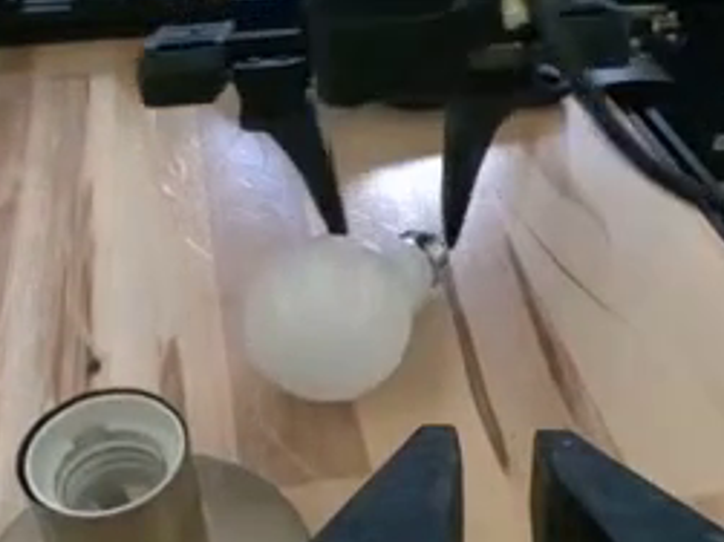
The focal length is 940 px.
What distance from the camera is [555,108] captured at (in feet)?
1.62

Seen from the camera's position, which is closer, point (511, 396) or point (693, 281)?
point (511, 396)

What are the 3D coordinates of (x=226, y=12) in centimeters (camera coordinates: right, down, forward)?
(-7.8, -14.9, 55.0)

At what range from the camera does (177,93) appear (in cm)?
33.6

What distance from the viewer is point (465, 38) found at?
0.28 metres

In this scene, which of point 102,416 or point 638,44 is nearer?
point 102,416

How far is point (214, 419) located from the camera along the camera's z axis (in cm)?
32.5

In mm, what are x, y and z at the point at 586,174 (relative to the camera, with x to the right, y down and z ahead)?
(107, -46, 445)

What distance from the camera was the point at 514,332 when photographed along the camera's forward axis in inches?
14.15

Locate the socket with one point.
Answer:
(116, 488)

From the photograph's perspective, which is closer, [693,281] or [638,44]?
[693,281]

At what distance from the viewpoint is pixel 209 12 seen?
1.808 ft

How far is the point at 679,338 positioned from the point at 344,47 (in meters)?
0.18

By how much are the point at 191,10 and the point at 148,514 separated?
401 mm

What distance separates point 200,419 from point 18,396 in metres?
0.07

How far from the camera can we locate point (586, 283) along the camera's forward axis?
381 millimetres

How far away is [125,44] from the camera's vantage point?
54.3cm

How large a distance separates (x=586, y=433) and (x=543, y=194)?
0.15 metres
